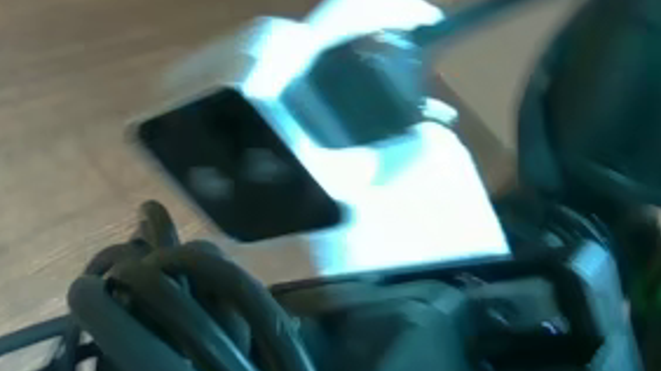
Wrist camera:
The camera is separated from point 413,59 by 17 cm.
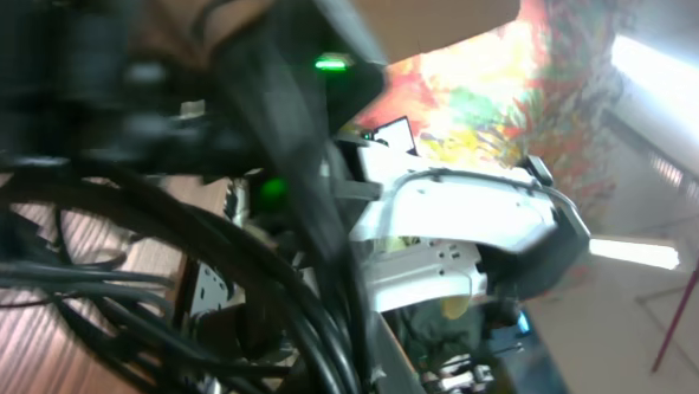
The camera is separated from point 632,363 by 313 cm.
